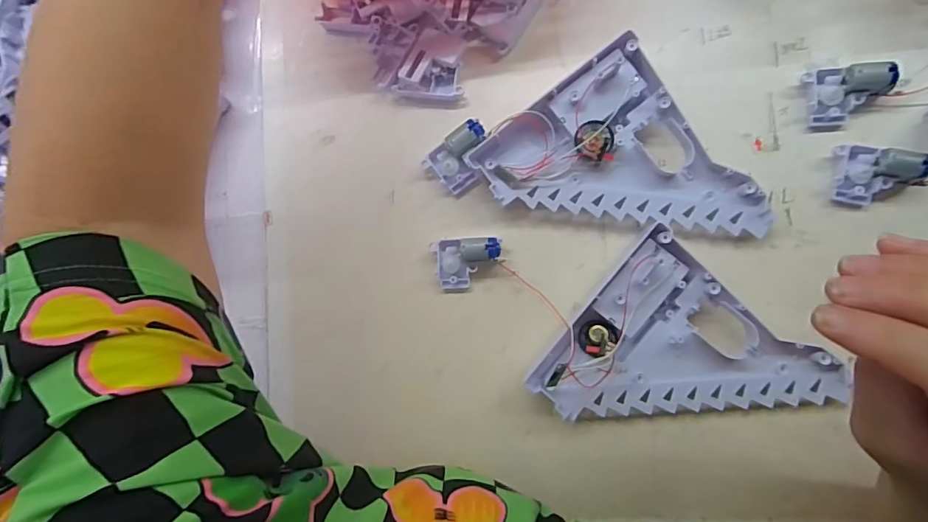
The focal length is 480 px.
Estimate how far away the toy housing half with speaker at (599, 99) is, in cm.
33.1
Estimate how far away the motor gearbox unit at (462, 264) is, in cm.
34.8
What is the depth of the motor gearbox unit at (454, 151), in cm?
35.4
